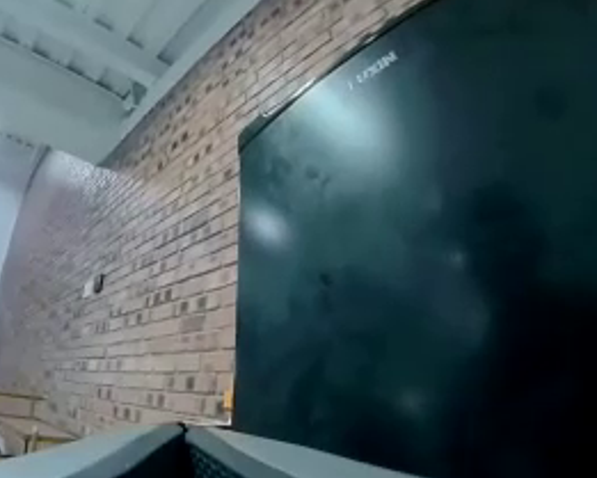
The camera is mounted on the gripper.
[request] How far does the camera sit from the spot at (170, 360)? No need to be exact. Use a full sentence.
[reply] The image puts the spot at (170, 360) at a depth of 985 millimeters.
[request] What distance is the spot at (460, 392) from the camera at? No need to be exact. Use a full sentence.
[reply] The distance from the camera to the spot at (460, 392) is 196 millimeters.
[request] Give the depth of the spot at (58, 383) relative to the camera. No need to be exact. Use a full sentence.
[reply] From the viewpoint of this photo, the spot at (58, 383) is 1485 millimeters away.
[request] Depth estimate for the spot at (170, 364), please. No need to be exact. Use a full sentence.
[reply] The distance from the camera to the spot at (170, 364) is 976 millimeters.
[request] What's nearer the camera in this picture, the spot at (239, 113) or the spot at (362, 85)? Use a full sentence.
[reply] Out of the spot at (239, 113) and the spot at (362, 85), closest to the camera is the spot at (362, 85).
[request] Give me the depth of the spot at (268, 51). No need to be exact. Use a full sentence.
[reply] Relative to the camera, the spot at (268, 51) sits at a depth of 1210 millimeters.
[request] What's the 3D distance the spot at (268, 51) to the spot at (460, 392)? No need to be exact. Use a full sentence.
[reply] The spot at (460, 392) lies at a distance from the spot at (268, 51) of about 1292 millimeters.
